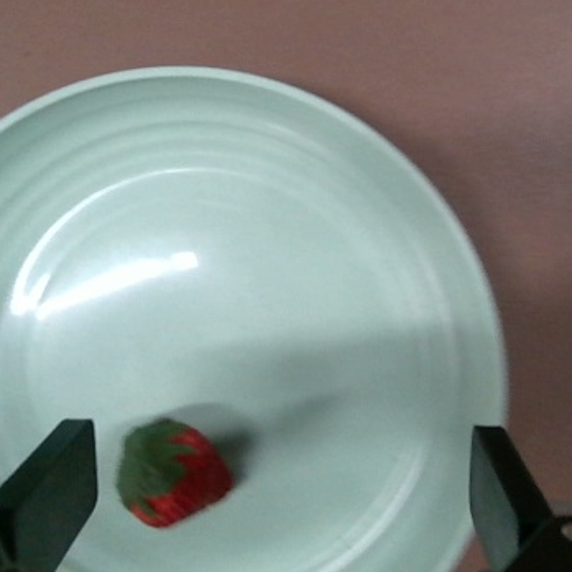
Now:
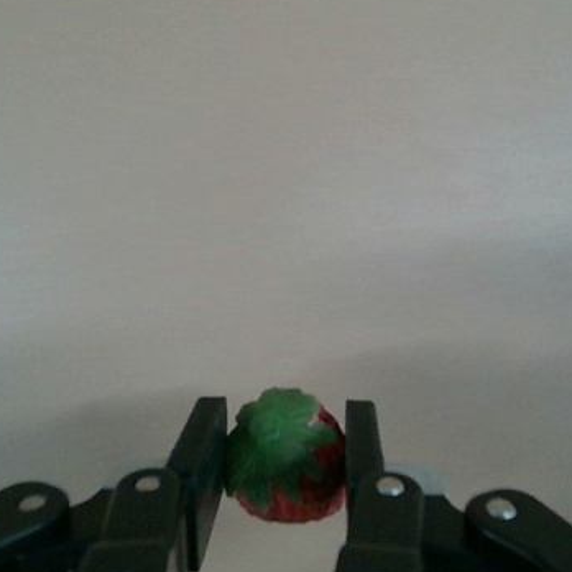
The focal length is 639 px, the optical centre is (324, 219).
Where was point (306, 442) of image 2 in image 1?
moved
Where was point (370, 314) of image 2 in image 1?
out of view
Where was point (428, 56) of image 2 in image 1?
out of view
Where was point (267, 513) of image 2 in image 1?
moved
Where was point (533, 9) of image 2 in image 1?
out of view
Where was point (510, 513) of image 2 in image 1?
on the gripper
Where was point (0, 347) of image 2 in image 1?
out of view
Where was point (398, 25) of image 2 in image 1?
out of view
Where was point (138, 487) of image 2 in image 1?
on the gripper
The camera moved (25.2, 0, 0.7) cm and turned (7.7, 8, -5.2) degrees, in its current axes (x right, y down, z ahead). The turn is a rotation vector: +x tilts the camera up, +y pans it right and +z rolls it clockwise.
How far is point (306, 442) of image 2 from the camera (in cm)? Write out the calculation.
In image 1: it moved, so can't triangulate
Depth by eye ≈ 14.6 cm
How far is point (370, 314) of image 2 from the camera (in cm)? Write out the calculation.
In image 1: out of view, so can't triangulate
Depth by eye ≈ 25.4 cm
